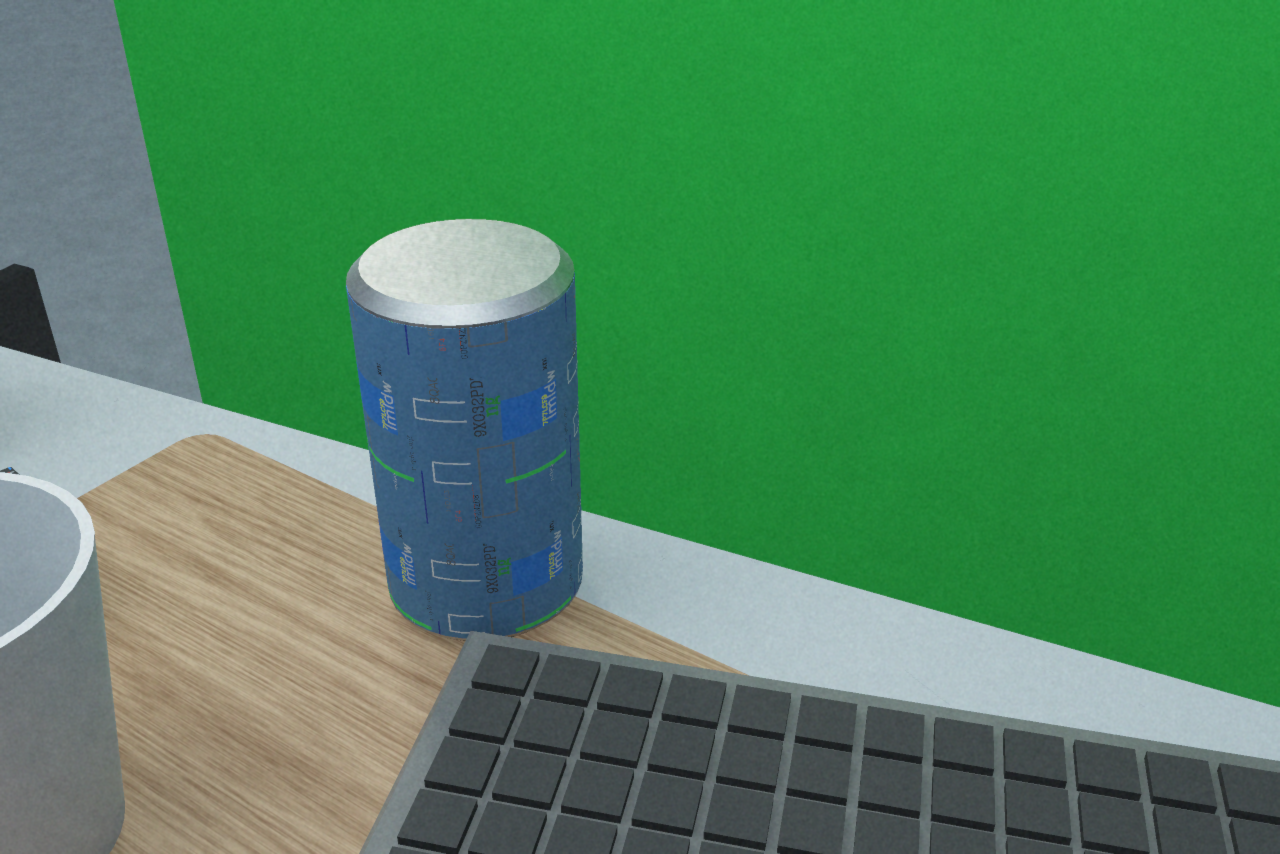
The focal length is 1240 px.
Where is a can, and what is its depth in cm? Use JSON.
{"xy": [472, 422], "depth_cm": 35.1}
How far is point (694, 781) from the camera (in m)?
0.331
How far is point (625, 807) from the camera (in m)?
0.328
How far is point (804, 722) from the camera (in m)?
0.349
